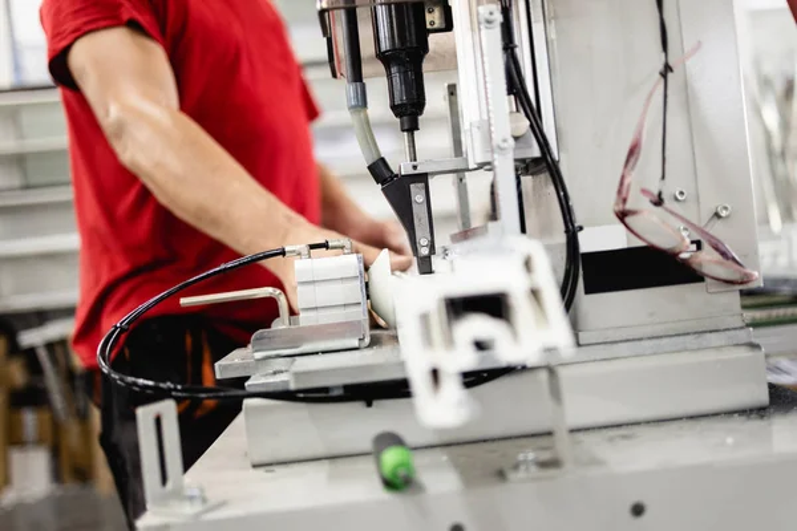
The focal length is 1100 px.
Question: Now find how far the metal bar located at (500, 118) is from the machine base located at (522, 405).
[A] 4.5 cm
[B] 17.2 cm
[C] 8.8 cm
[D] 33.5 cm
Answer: D

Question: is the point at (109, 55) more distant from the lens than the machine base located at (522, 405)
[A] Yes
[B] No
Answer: A

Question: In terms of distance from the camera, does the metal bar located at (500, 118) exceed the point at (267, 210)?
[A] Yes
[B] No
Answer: B

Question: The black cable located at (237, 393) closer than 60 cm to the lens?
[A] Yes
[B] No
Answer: B

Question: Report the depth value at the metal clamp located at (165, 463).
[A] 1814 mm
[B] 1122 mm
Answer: B

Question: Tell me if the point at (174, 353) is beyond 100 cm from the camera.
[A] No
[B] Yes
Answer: B

